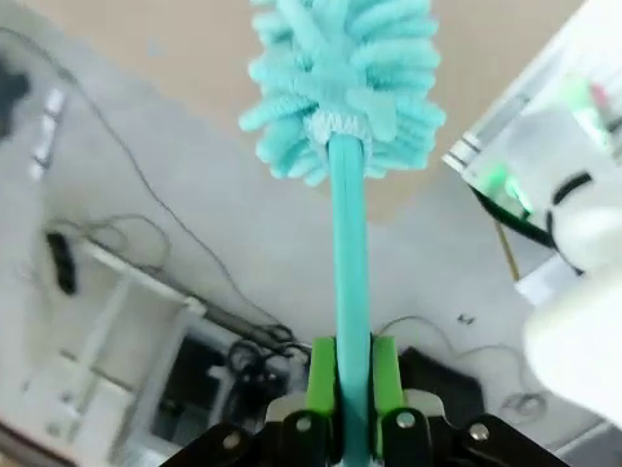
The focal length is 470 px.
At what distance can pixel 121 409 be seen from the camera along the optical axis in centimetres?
261.6

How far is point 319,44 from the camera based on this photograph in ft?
0.419

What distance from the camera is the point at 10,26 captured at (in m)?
1.373

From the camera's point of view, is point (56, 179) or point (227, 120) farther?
point (56, 179)

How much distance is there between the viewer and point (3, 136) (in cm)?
160.3

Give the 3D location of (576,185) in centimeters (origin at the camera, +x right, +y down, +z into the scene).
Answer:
(29.7, -5.4, 46.8)

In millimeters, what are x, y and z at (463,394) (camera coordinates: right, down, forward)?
(687, 733, 1967)

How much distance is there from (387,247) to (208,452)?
1618 mm

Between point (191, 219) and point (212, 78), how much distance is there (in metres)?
1.314

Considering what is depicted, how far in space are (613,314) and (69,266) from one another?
216.7 cm

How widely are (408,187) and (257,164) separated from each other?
1.116m

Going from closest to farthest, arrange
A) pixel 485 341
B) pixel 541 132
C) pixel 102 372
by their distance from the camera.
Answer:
pixel 541 132, pixel 485 341, pixel 102 372

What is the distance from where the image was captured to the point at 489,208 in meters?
0.682

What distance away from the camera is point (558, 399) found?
211.8 centimetres

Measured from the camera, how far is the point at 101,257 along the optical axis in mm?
1907

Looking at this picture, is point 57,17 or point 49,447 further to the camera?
point 49,447

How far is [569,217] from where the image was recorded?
458 millimetres

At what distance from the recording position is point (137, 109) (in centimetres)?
153.3

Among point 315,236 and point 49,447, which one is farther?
point 315,236

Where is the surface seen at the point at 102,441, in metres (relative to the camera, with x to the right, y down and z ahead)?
(-1.518, 1.491, 2.924)

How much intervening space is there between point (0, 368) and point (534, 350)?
3.546m

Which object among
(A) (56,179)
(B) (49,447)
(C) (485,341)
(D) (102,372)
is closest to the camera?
(B) (49,447)

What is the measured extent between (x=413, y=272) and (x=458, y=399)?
0.671 m
